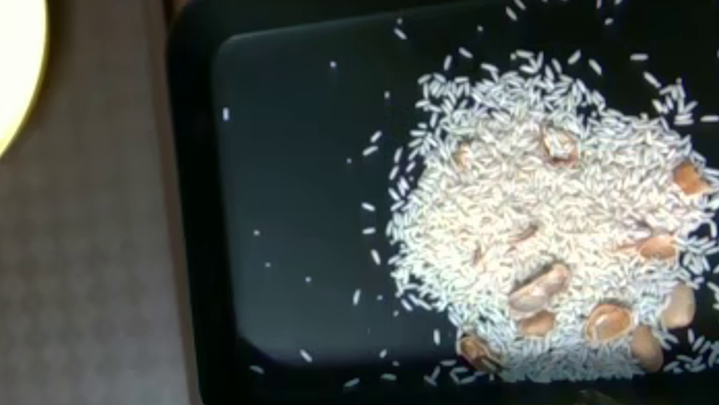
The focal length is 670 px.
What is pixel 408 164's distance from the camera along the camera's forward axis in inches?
11.85

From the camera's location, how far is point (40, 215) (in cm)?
30.4

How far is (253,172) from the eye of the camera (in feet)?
0.994

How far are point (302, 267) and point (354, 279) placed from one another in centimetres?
2.4

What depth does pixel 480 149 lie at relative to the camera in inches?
11.81

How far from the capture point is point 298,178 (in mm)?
303

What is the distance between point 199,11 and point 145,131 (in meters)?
0.064

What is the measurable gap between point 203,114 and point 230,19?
4.4 cm

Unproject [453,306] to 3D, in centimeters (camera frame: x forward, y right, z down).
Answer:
(30.0, 3.9, 4.5)

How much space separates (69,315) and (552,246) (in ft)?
0.726

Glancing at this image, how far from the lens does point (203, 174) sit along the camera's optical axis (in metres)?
0.296

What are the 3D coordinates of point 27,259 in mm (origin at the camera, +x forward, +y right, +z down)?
(304, -161, 28)

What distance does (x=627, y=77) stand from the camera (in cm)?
29.9

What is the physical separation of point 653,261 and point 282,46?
181mm

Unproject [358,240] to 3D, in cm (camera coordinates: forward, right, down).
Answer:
(30.1, -0.2, 1.7)

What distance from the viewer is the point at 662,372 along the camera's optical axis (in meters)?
0.297

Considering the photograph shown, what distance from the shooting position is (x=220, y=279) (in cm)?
29.9

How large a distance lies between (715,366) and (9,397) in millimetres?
315
